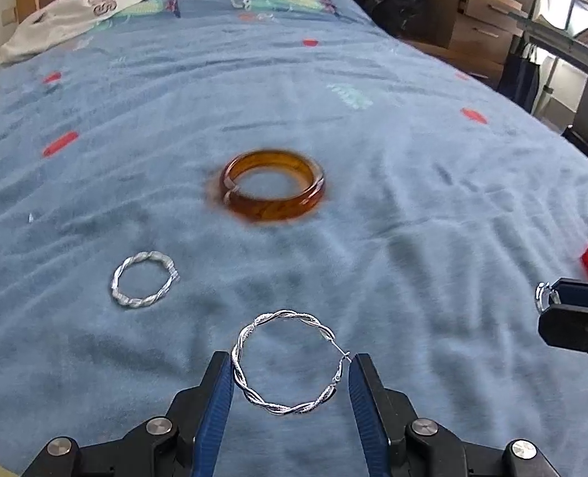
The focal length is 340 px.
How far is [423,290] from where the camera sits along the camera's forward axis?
19.6 cm

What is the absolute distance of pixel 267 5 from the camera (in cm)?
99.0

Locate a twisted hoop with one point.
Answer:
[287, 365]

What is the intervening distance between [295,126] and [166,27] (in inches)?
28.77

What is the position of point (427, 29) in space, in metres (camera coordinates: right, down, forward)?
(0.707, -1.144, 1.487)

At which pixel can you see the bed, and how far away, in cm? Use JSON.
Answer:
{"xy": [423, 240], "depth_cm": 22.5}

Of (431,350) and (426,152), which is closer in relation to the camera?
(431,350)

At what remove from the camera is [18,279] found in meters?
0.170

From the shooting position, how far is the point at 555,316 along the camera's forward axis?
10.8 centimetres

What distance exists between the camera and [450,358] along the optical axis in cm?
16.5

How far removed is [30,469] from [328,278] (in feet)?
0.571

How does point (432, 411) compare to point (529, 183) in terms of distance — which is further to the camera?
point (529, 183)

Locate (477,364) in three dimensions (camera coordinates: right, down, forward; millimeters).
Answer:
(104, 68, 162)

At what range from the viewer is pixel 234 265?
0.197m

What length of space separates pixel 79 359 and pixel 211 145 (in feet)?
0.682

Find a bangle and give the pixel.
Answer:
(273, 187)

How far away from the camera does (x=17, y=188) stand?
0.775 feet

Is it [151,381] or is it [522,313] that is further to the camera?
[522,313]

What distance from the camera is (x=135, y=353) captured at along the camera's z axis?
0.152 meters

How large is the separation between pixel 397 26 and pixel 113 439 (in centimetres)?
176.1
